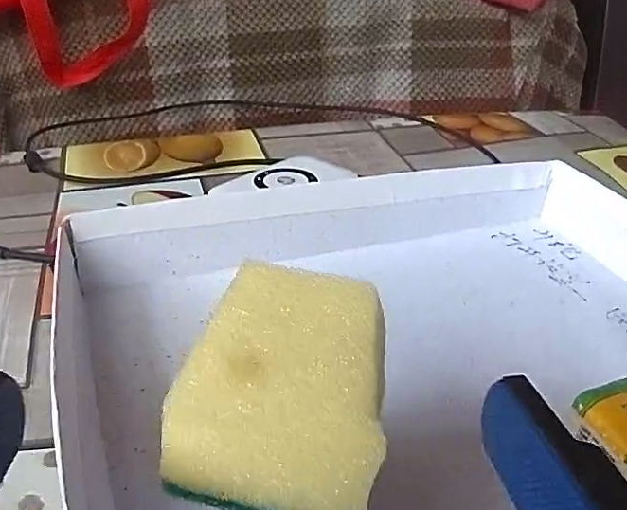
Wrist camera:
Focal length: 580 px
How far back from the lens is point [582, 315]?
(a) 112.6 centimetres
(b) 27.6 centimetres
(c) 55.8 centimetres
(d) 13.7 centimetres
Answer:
(b) 27.6 centimetres
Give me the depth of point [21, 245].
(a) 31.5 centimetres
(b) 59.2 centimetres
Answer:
(a) 31.5 centimetres
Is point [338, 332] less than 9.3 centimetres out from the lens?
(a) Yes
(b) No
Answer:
(b) No
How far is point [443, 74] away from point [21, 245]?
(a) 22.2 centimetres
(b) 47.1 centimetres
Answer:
(b) 47.1 centimetres
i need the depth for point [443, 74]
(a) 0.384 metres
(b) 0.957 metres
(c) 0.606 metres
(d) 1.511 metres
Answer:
(c) 0.606 metres
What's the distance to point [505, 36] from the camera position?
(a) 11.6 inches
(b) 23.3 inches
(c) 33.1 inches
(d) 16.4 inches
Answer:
(b) 23.3 inches
